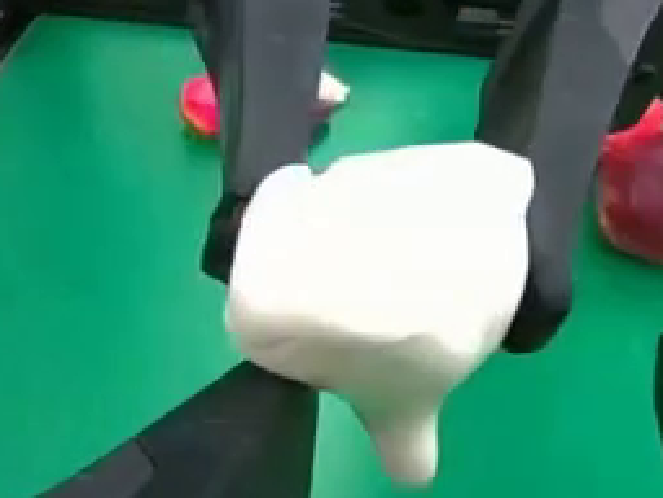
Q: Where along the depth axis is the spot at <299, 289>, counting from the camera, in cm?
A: 7.9 cm
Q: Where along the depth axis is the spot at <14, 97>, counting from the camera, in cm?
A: 49.3 cm
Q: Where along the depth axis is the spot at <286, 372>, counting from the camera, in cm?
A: 8.9 cm
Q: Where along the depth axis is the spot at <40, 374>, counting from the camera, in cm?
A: 34.9 cm
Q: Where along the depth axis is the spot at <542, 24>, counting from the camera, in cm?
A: 10.6 cm
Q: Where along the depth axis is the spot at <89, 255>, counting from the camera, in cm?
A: 40.0 cm
